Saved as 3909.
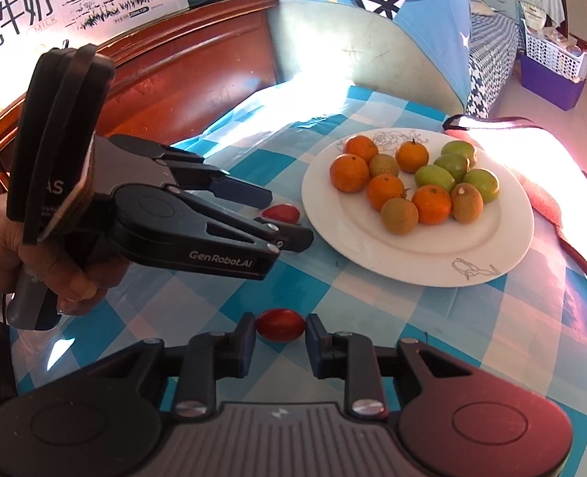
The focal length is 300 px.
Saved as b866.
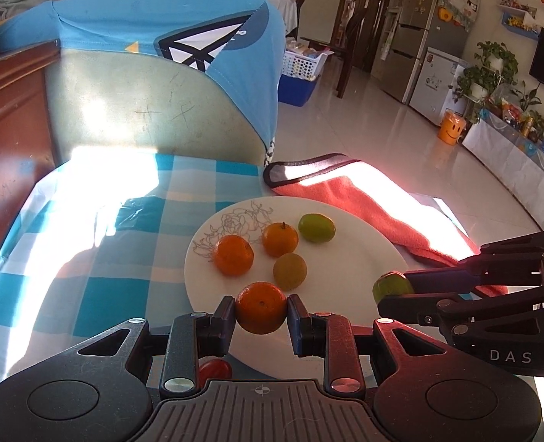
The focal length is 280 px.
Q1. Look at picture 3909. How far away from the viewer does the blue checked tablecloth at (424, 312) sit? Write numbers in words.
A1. seventeen centimetres

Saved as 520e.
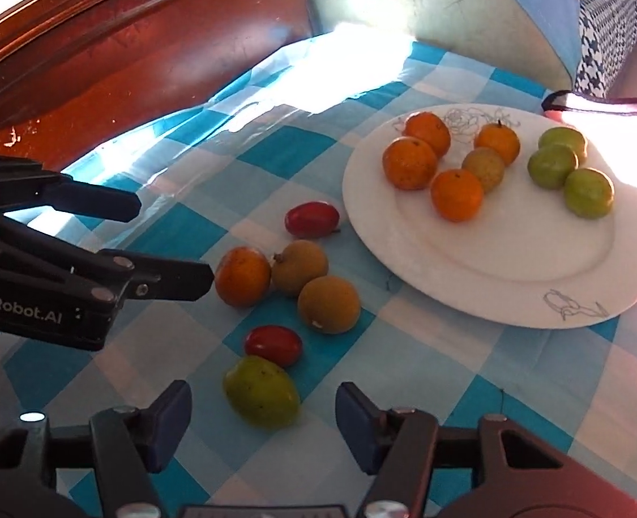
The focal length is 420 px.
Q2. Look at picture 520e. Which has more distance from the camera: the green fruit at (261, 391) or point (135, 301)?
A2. point (135, 301)

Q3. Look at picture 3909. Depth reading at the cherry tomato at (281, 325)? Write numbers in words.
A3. thirteen centimetres

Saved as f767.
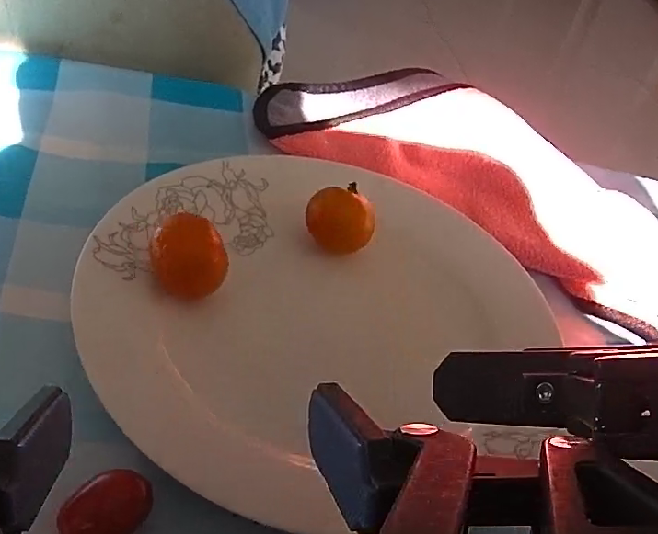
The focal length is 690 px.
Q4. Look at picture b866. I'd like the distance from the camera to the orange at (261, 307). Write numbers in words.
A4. thirteen centimetres

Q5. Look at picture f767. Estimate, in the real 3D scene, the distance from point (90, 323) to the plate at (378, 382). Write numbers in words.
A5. eleven centimetres

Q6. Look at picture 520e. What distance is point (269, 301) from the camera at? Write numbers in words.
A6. twenty-two centimetres

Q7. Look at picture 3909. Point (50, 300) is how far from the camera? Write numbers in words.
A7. fourteen centimetres

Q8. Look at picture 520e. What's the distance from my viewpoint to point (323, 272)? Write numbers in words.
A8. twenty-one centimetres

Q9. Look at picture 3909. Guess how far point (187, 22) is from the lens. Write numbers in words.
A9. twenty-nine centimetres

